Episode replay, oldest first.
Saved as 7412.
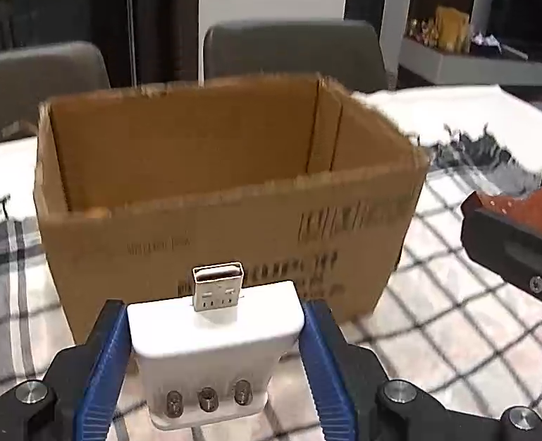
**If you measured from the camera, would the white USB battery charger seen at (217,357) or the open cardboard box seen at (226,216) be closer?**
the white USB battery charger

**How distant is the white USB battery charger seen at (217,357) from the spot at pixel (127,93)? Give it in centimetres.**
approx. 25.4 cm

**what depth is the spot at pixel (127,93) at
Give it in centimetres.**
approx. 30.5 cm

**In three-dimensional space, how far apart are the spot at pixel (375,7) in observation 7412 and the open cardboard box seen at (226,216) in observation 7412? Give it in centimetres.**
approx. 318.8 cm

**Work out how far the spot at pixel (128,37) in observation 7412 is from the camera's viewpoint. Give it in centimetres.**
approx. 136.9 cm

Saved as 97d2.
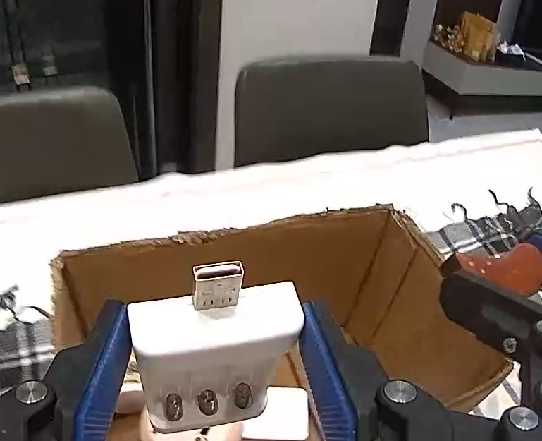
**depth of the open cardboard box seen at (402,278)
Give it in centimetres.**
approx. 30.8 cm

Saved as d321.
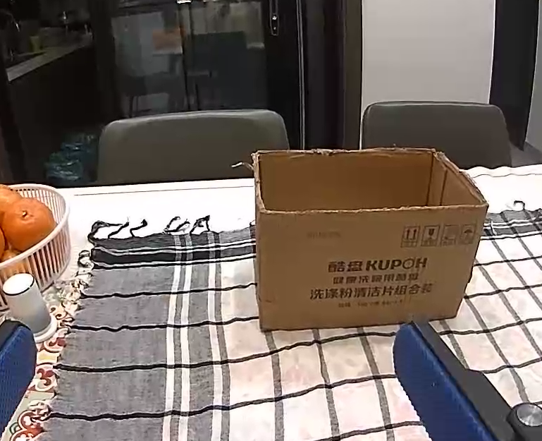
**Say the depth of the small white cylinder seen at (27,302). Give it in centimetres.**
approx. 41.5 cm

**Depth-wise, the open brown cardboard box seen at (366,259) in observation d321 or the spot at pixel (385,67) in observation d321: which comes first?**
the open brown cardboard box seen at (366,259) in observation d321

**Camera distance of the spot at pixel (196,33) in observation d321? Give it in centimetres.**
approx. 153.0 cm

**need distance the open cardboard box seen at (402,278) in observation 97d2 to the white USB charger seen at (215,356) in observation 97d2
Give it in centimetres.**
approx. 22.8 cm

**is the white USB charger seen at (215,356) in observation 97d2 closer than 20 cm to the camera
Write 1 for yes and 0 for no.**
1

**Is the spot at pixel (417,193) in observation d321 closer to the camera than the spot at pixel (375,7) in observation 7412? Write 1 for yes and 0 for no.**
1

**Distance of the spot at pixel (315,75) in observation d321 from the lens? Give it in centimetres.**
approx. 168.7 cm

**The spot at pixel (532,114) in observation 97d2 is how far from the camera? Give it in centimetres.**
approx. 288.9 cm

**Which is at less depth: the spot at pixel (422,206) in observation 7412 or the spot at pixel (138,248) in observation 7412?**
the spot at pixel (138,248) in observation 7412

